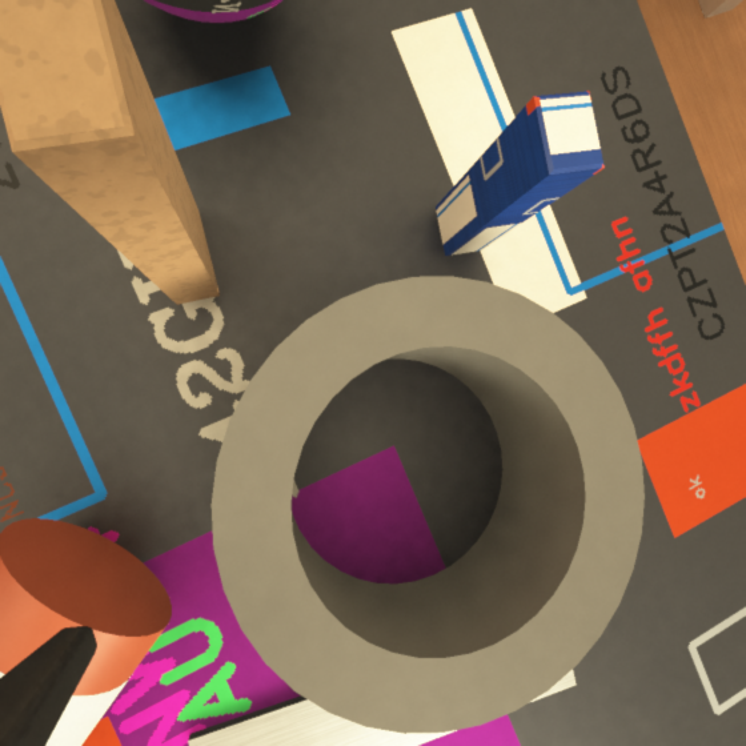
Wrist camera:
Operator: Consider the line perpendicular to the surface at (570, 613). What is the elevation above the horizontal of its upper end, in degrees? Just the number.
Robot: 90
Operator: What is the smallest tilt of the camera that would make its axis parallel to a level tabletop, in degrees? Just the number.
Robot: 78
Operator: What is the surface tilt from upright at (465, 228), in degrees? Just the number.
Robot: 0
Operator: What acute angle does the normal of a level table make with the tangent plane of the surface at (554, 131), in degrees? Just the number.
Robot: 90
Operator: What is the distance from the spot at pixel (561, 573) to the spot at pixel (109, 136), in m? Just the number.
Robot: 0.134
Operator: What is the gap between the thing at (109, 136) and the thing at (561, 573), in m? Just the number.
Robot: 0.027
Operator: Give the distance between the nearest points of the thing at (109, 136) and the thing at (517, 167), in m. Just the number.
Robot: 0.077
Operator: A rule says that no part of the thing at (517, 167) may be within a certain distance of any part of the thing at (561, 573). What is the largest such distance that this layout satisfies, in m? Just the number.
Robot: 0.020
